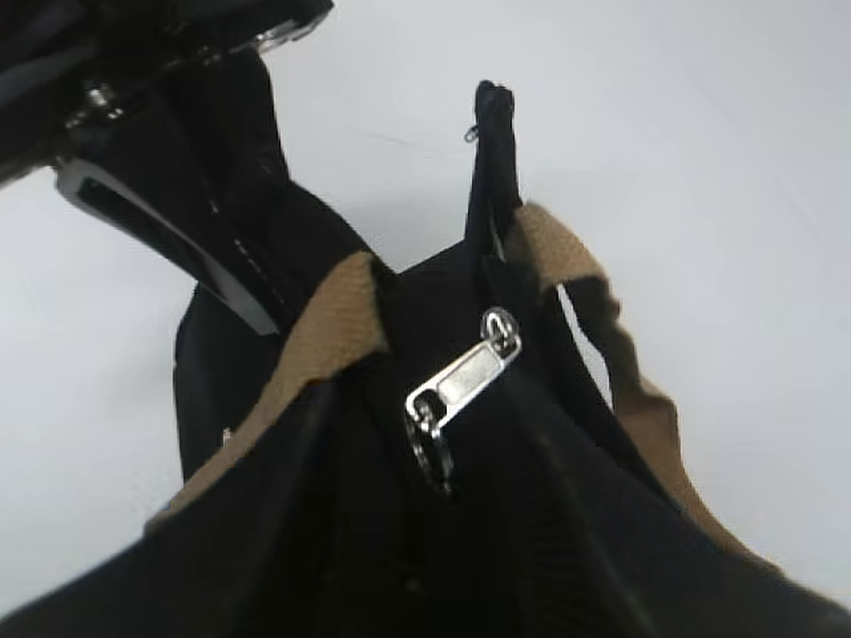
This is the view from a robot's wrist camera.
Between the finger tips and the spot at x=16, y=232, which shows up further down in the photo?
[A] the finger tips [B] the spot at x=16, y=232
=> A
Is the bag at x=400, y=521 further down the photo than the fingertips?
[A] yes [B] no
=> A
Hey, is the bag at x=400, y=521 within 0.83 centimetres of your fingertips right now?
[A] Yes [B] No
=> B
